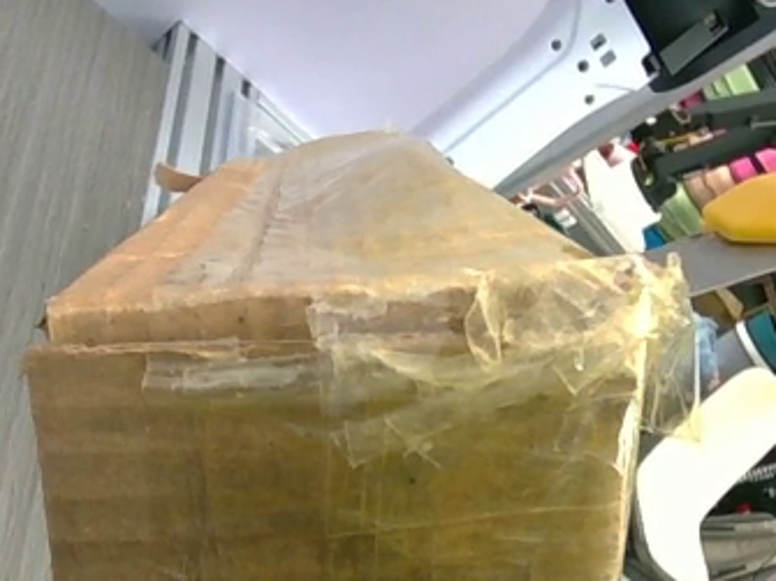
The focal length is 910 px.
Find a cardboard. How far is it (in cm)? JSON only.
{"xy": [337, 403], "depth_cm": 7.8}
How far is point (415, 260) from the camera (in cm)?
8.4
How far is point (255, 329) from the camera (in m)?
0.08
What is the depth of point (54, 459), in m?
0.08
